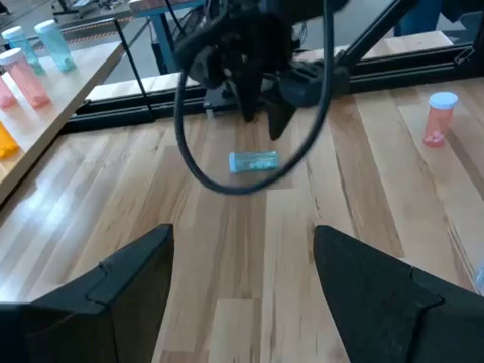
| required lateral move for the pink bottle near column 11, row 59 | left |
